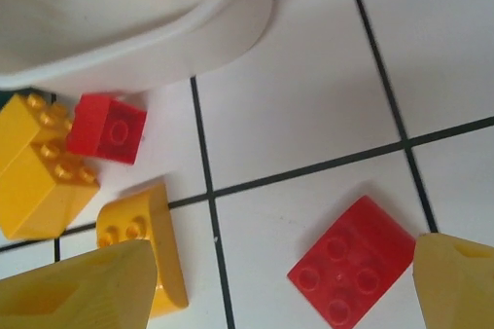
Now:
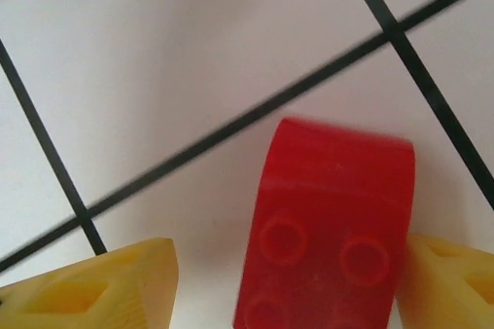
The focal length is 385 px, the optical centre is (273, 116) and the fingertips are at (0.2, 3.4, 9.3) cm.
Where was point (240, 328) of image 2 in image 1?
[290, 277]
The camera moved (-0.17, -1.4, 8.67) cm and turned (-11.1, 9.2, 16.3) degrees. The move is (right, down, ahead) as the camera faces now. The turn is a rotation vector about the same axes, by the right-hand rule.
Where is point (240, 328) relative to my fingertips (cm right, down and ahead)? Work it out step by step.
Same point in image 1: (290, 277)
Lens distortion: small
With the camera's turn undone = (290, 277) rotated by (11.1, -9.2, -16.3) degrees = (261, 194)
Shift in y = 194 - 328 = -134 px
Pixels from centre = 194 - 116 = 78 px
Depth = (focal length * move down - pixels from centre * move ahead) / shift = (385 * (-1.4) - 78 * 8.67) / (-134) = (-539 - 676.26) / (-134) = -1215.26 / (-134) = 9.1 cm
Right of the camera = (x - centre x) * depth / focal length = (240 - 273) * 9.1 / 385 = -0.8 cm
Down from the camera = (y - centre y) * depth / focal length = (328 - 116) * 9.1 / 385 = 5.0 cm
Offset = (right, down, depth) - fingertips = (-0.8, 5.0, 9.1) - (0.2, 3.4, 9.3) = (-1.0, 1.6, -0.2) cm
Between the fingers? maybe
